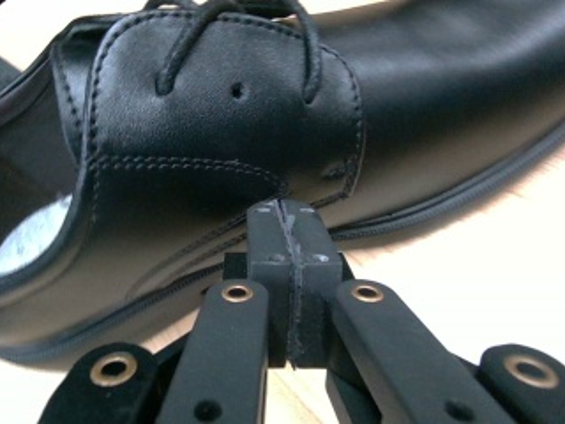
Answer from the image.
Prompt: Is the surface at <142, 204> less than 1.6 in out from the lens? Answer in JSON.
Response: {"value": false}

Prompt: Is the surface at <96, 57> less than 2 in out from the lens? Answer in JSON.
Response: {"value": false}

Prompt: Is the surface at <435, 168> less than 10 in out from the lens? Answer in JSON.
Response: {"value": true}

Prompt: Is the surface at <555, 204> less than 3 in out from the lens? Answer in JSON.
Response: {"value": false}

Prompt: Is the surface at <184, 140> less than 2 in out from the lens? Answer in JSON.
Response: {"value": false}

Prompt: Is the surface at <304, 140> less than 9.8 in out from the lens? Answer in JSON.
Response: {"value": true}

